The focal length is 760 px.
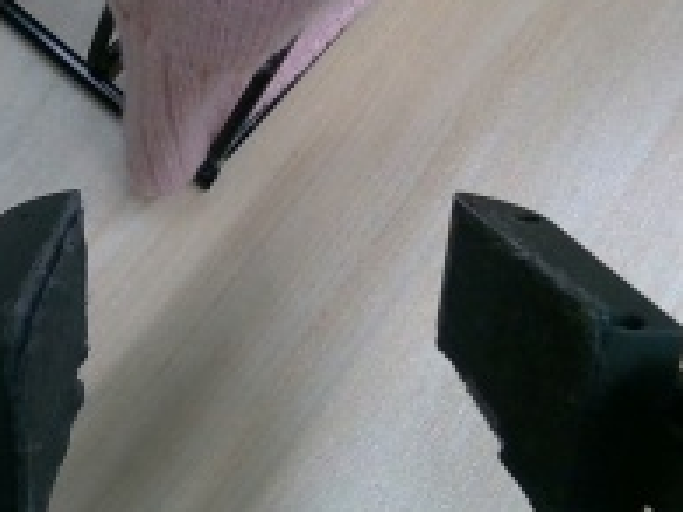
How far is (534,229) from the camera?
96 millimetres

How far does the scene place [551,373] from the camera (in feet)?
0.278

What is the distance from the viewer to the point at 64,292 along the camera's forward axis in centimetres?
8.7

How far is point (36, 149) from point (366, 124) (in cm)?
7.3

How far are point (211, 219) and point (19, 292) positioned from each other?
0.287 feet

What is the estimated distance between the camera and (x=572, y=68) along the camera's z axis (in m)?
0.189

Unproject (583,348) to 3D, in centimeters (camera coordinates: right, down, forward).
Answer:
(2.3, 0.9, 7.9)

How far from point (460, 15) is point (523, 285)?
0.113 m

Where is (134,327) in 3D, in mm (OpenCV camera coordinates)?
(-42, 15, 151)

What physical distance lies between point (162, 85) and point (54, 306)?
4.7 centimetres

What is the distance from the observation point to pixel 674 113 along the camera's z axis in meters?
0.193

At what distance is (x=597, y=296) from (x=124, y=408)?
0.098 meters

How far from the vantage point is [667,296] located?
182 millimetres

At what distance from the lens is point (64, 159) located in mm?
153

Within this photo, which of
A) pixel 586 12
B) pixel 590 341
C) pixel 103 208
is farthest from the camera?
pixel 586 12

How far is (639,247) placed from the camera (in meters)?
0.183

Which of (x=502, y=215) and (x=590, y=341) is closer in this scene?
(x=590, y=341)

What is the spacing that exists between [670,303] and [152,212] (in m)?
0.114

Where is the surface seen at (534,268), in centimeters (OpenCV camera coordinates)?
(2.0, 0.1, 8.7)

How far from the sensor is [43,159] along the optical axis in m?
0.152

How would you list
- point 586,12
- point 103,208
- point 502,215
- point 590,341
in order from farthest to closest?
point 586,12 → point 103,208 → point 502,215 → point 590,341

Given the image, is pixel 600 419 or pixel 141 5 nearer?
pixel 600 419

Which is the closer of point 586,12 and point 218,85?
point 218,85
